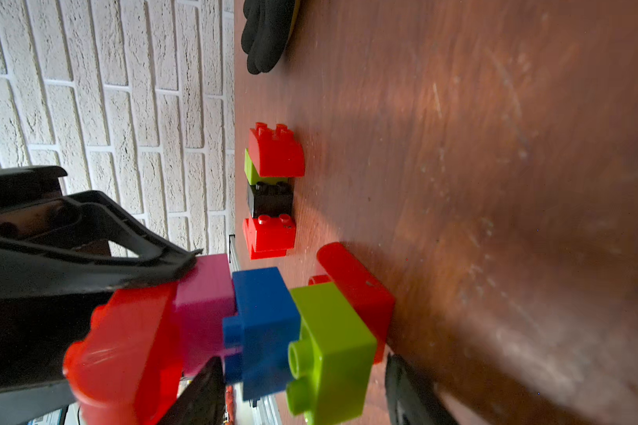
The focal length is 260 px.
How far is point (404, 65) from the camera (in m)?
0.09
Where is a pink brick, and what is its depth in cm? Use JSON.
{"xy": [206, 301], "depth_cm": 9.7}
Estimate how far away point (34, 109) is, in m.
0.49
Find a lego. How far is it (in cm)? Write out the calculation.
Position in the image: (263, 327)
Edges: (223, 334), (299, 332)
Size in the image = √((299 − 223)² + (334 − 332)²) = 76 px
True size ≈ 2.5 cm
Depth = focal length × true size ÷ size in the image = 260 × 2.5 ÷ 76 = 8.6 cm
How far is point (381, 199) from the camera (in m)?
0.10
